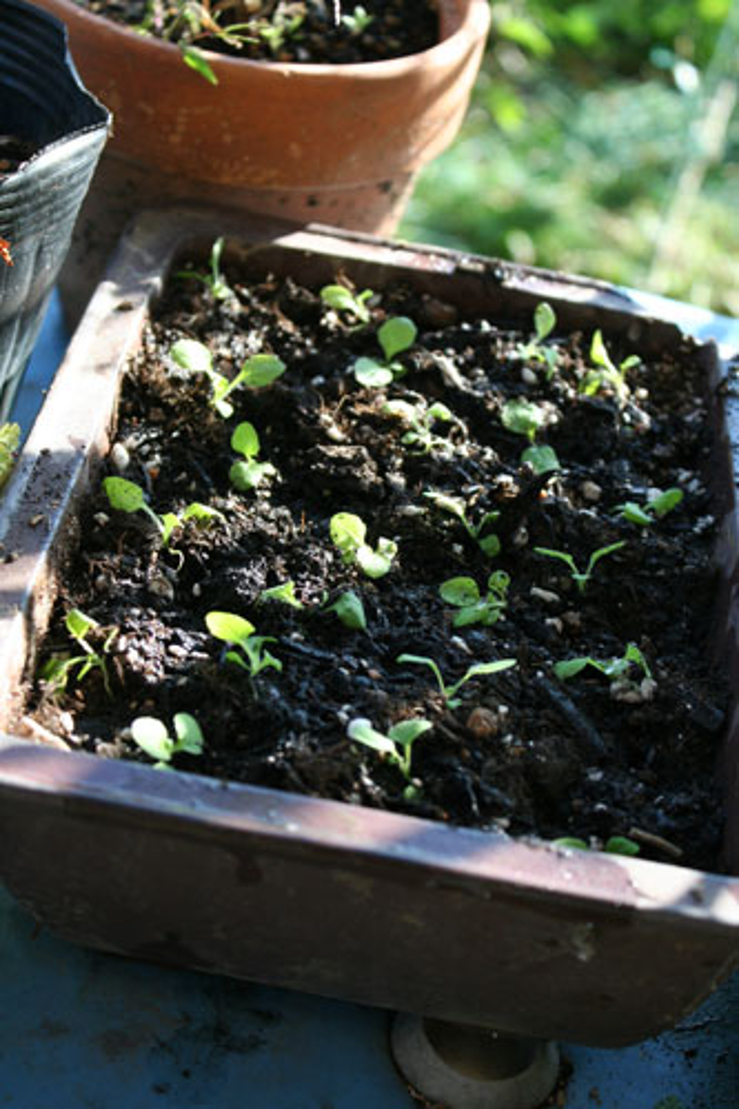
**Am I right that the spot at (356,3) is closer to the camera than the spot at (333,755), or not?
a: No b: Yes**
a: No

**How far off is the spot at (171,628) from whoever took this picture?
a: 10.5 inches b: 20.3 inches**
b: 20.3 inches

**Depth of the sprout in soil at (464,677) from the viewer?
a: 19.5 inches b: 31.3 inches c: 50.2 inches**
a: 19.5 inches

